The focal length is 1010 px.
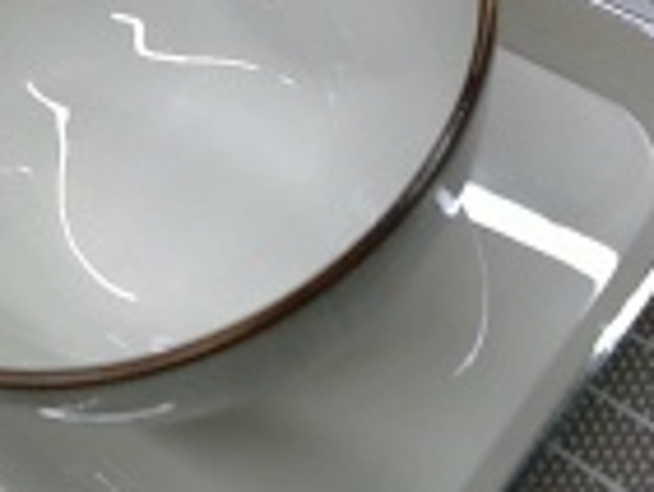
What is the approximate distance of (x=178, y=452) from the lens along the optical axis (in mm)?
190

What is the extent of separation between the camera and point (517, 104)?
211 millimetres

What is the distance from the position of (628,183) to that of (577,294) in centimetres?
2.6

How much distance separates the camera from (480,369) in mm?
189

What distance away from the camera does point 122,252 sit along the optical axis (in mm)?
194

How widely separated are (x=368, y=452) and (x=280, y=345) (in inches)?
2.19

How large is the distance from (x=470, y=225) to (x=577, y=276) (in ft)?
0.074

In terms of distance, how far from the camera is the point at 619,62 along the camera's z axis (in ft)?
0.664

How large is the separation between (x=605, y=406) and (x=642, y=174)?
0.154 feet

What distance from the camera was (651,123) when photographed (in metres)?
0.201

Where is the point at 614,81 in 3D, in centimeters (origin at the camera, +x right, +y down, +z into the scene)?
(5.7, -3.3, 20.5)

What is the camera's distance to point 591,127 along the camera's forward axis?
0.207 meters

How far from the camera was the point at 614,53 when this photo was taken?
0.662 ft

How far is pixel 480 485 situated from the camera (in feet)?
0.590

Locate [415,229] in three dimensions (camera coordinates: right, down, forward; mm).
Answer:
(12, -2, 135)

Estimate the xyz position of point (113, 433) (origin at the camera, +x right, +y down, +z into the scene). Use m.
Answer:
(-0.041, 0.036, 0.193)
